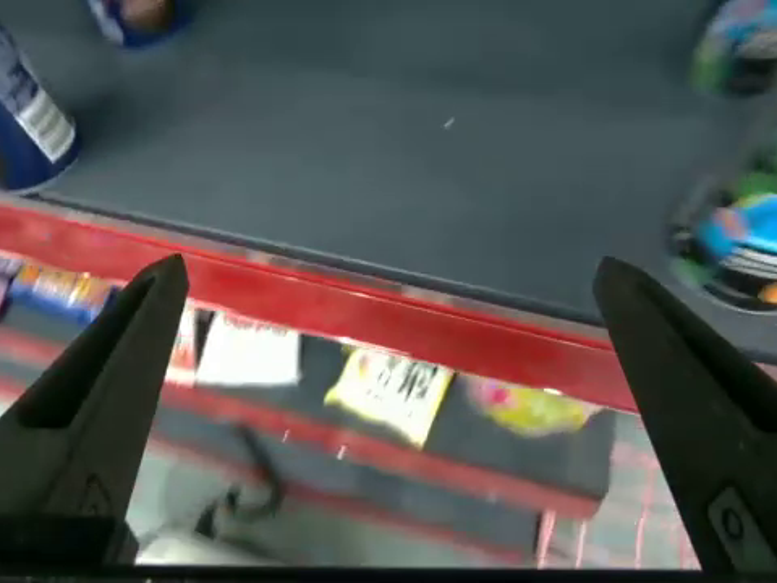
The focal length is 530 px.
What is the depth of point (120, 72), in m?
0.359
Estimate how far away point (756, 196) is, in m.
0.188
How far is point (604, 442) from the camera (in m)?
0.602
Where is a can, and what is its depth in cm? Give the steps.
Pixel: (140, 23)
Edges: (97, 24), (183, 24)
Size in the image = 183 - 97 = 86 px
Actual size: about 5.4 cm
Distance = focal length * actual size / size in the image = 530 * 5.4 / 86 = 33.3 cm
